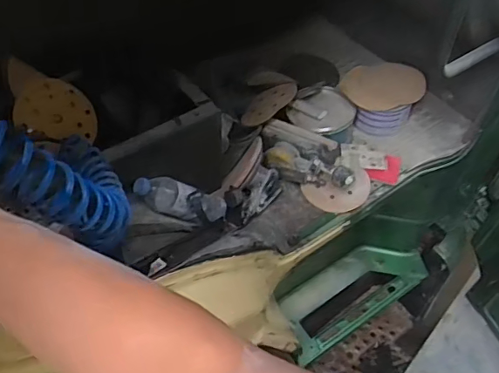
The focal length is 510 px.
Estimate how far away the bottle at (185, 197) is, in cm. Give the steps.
Edge pixels: (133, 182), (223, 217)
Actual span ≈ 17.5 cm
Apparent span = √((223 − 133)² + (217 − 182)²) = 97 px
Depth = focal length × actual span ÷ apparent span = 510 × 17.5 ÷ 97 = 92.0 cm
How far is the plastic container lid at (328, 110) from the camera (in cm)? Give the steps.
Edge pixels: (286, 111), (356, 111)
Actual span ≈ 15.7 cm
Apparent span = 356 − 286 = 70 px
Depth = focal length × actual span ÷ apparent span = 510 × 15.7 ÷ 70 = 114.4 cm
